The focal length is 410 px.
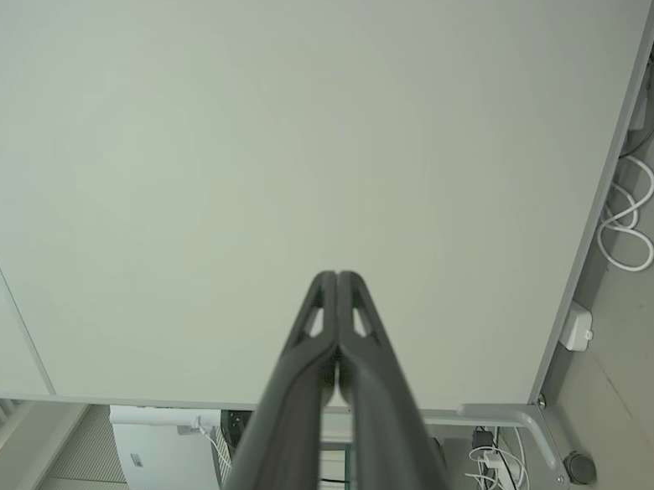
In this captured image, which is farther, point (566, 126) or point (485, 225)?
point (485, 225)

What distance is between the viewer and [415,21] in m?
0.61

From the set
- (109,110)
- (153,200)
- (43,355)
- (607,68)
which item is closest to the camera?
(607,68)

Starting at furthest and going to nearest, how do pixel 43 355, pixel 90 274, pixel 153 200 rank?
pixel 43 355 > pixel 90 274 > pixel 153 200

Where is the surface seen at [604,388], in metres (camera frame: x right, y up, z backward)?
(0.564, -0.291, -0.787)

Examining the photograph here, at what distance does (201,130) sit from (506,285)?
64.6 centimetres

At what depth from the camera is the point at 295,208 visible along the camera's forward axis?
29.91 inches

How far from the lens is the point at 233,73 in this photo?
0.66 m

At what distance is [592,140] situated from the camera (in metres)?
0.67

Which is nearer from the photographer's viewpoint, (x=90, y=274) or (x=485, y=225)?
(x=485, y=225)

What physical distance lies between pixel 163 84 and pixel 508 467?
1.38 metres

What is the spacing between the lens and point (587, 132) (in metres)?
0.67

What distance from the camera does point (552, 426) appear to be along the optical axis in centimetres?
98.2

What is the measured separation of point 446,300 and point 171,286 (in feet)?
1.87

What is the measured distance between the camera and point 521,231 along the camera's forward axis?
75.7cm

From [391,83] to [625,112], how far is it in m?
0.39

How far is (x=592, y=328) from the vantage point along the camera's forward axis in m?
0.84

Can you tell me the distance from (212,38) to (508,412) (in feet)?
3.31

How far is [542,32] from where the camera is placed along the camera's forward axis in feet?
1.99

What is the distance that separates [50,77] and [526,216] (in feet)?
2.76

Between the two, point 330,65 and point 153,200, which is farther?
point 153,200

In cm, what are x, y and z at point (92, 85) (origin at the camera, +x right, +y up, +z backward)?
(-37.6, 25.7, -67.2)

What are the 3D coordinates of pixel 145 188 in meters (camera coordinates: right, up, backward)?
(-0.328, 0.103, -0.754)
